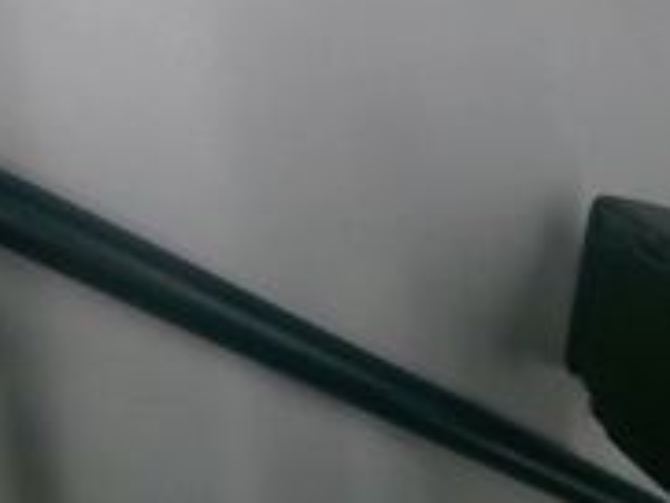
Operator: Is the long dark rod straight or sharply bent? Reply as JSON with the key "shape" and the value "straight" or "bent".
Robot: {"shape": "straight"}
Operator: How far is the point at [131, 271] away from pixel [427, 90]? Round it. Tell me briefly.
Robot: From the point at [131, 271] to pixel [427, 90] it is 0.04 metres.
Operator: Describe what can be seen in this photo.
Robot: A long, dark green-blue rod runs diagonally across a grey background, from the left side down to the lower right. A dark, blocky object with a ragged lower edge comes in from the right side. The picture is dim and rather blurry, with soft shadows on the background.
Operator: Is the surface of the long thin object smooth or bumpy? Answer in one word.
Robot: Smooth
